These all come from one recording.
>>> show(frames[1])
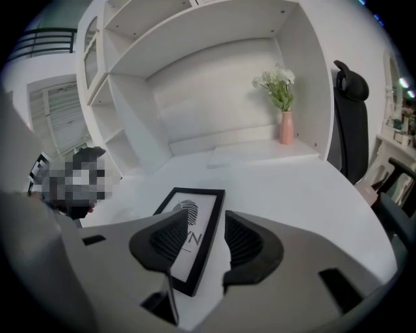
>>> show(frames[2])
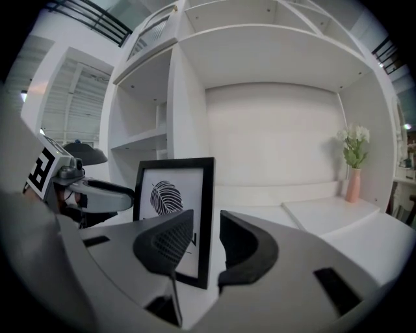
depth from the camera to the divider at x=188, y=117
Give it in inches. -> I'd say 8.6 inches.
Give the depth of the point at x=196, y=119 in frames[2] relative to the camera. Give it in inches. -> Its depth is about 10.5 inches.
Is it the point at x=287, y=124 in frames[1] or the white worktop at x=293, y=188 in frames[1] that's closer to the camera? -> That would be the white worktop at x=293, y=188 in frames[1].
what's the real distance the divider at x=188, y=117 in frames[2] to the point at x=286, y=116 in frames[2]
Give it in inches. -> Roughly 14.9 inches in a straight line.
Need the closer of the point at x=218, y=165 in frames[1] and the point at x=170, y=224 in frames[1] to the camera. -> That would be the point at x=170, y=224 in frames[1].
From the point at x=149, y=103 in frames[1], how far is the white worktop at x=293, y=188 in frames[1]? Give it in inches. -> Around 27.2 inches.
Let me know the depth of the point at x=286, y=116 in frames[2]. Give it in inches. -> It's about 12.0 inches away.
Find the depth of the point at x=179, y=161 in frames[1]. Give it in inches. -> Roughly 19.9 inches.
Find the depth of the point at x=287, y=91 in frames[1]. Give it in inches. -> 8.8 inches, roughly.
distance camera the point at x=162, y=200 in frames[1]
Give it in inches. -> The point at x=162, y=200 in frames[1] sits about 10.4 inches away.
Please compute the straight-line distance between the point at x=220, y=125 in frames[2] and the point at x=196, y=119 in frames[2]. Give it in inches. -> It comes to 6.0 inches.
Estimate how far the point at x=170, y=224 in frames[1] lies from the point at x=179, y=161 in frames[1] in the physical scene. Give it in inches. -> It's about 17.8 inches.
